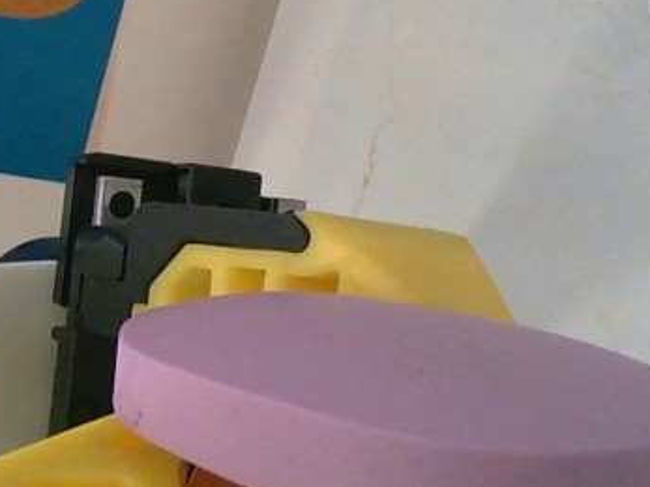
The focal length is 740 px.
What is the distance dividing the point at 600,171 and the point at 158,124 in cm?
45.3

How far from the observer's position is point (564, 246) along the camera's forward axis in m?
0.42

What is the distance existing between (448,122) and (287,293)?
0.42 metres

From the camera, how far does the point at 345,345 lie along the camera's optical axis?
76mm

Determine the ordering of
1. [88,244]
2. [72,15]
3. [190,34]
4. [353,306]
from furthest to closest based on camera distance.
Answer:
[190,34] > [72,15] > [88,244] > [353,306]

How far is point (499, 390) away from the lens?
2.62 inches

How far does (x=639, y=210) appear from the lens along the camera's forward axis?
15.30 inches

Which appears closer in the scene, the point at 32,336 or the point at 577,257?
the point at 32,336

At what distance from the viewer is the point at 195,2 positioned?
2.273 feet

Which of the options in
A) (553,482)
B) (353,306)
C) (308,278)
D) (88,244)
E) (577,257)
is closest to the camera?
(553,482)

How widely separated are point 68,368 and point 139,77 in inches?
23.30

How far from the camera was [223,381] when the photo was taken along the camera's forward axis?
0.07 meters

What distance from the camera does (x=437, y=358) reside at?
74 mm

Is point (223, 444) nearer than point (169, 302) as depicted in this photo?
Yes

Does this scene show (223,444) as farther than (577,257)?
No

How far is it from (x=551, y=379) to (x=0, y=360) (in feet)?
0.39

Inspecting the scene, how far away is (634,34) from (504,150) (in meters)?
0.10

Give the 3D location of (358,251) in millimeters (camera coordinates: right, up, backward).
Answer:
(5, -1, -108)

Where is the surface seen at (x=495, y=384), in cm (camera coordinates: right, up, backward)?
(1.5, -1.2, -6.8)

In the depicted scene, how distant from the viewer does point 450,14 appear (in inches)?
19.82

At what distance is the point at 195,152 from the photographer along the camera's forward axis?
29.90 inches

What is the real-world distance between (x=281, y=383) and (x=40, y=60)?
2.127ft

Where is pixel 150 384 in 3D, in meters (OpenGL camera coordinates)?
(-0.017, -0.013, -0.070)
